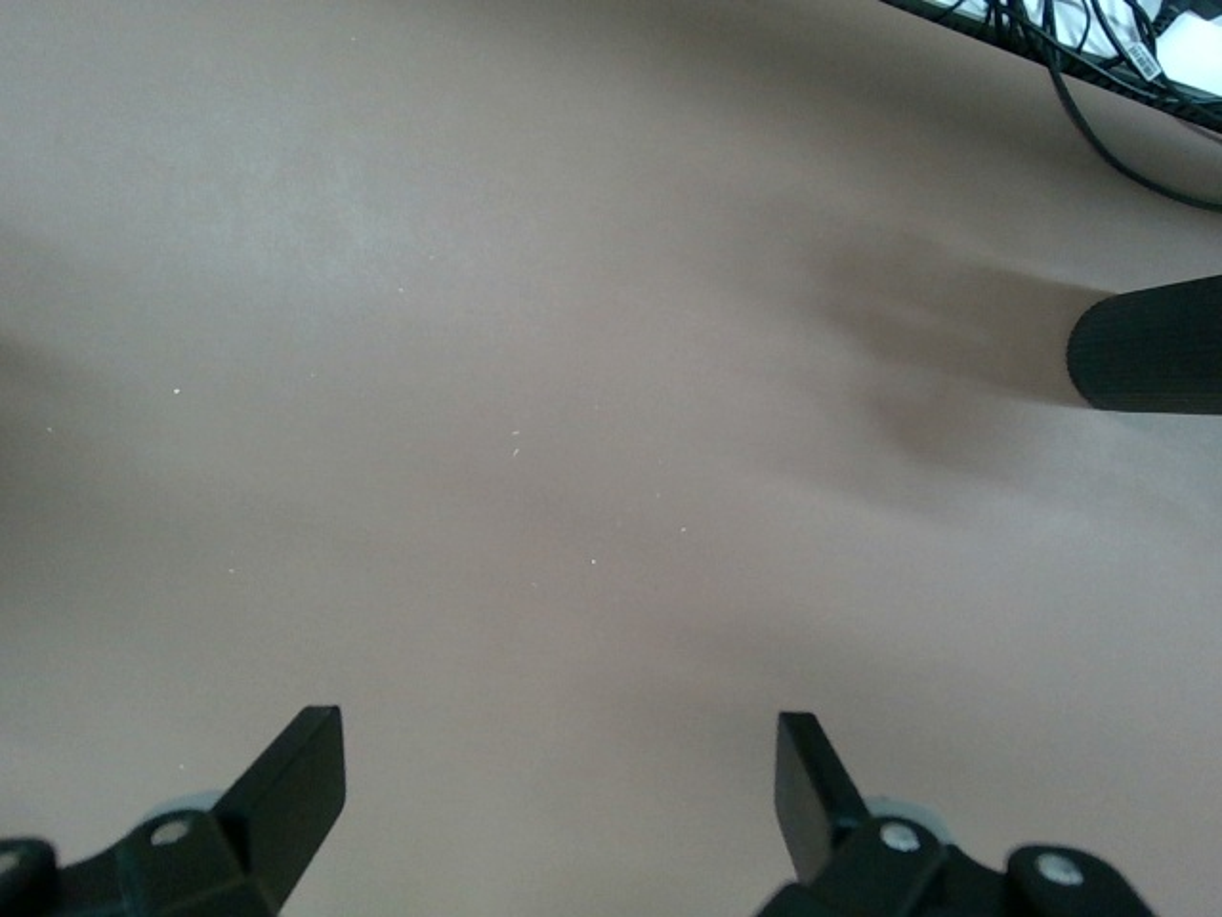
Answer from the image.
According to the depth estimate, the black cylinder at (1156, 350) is 19.2 inches from the camera.
